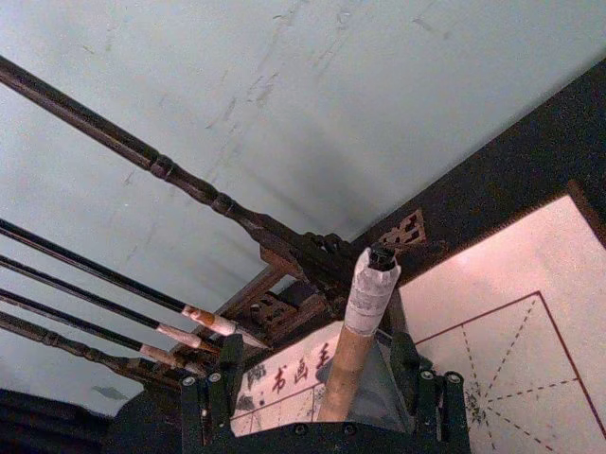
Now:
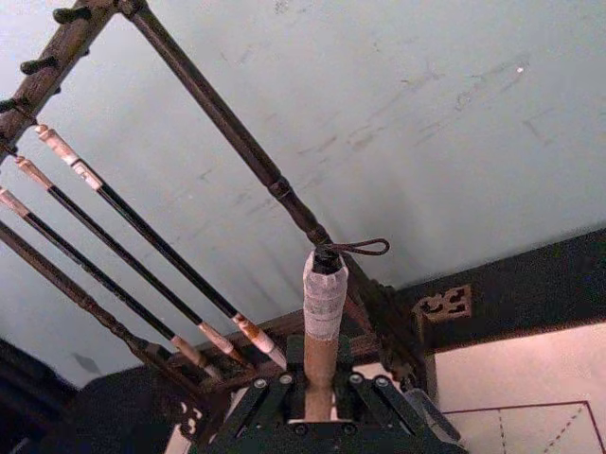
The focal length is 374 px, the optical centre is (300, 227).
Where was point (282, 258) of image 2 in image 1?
[239, 238]
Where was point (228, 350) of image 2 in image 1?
[196, 344]
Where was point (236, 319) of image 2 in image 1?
[186, 312]
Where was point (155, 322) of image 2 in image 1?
[117, 337]
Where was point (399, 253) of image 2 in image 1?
[348, 200]
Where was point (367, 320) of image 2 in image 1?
[305, 275]
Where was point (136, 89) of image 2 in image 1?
[23, 111]
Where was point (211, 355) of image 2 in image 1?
[187, 353]
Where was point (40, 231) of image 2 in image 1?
out of view
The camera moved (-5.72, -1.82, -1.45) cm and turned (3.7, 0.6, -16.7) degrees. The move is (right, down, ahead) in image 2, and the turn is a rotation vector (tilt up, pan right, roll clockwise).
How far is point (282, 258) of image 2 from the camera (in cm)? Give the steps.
Same point in image 1: (239, 238)
Lens distortion: small
Without the rotation = (239, 238) rotated by (-3.7, -0.6, 16.7) degrees = (231, 243)
Parallax in x = 231 - 282 = -51 px
Pixels from centre = 231 - 300 = -69 px
Depth = (focal length * move right - pixels from centre * move ahead) / parallax = (374 * (-5.72) - (-69) * (-1.45)) / (-51) = (-2139.28 - 100.05) / (-51) = -2239.33 / (-51) = 43.9 cm
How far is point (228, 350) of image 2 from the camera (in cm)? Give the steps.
Same point in image 1: (196, 344)
Lens distortion: small
Without the rotation = (196, 344) rotated by (-3.7, -0.6, 16.7) degrees = (156, 335)
Parallax in x = 156 - 228 = -72 px
Pixels from centre = 156 - 300 = -144 px
Depth = (focal length * move right - pixels from centre * move ahead) / parallax = (374 * (-5.72) - (-144) * (-1.45)) / (-72) = (-2139.28 - 208.8) / (-72) = -2348.08 / (-72) = 32.6 cm
